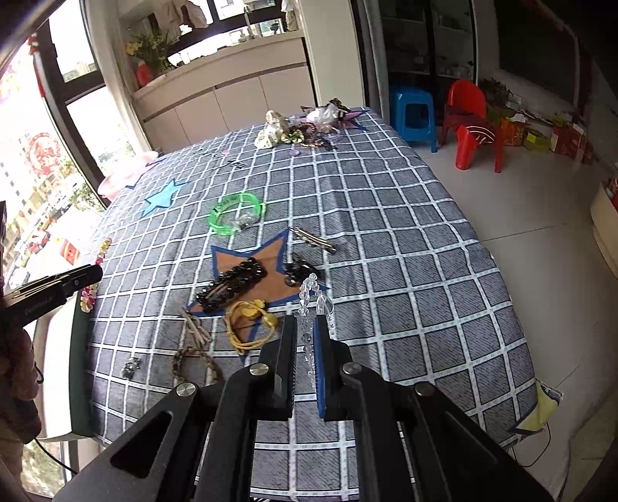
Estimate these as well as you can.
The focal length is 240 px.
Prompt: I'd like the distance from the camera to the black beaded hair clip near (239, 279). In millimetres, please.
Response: Maybe 244 millimetres.

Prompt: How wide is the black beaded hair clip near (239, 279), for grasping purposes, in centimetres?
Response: Looks like 2.8 centimetres.

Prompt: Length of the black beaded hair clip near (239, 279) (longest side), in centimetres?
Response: Best guess, 7.9 centimetres.

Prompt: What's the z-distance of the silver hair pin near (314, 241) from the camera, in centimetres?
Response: 26.0 centimetres, roughly.

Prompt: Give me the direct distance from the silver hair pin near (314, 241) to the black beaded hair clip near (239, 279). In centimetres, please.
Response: They're about 9.1 centimetres apart.

